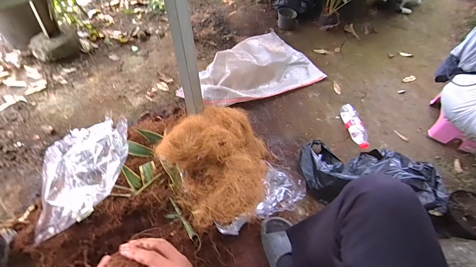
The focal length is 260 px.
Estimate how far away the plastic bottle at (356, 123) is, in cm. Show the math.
Edge pixels: (344, 104), (366, 148)
Physical span: about 21.9 cm
Span in pixels = sqrt((366 - 344)^2 + (148 - 104)^2) = 49 px
Depth = focal length * physical span / span in pixels = 260 * 21.9 / 49 = 116.2 cm
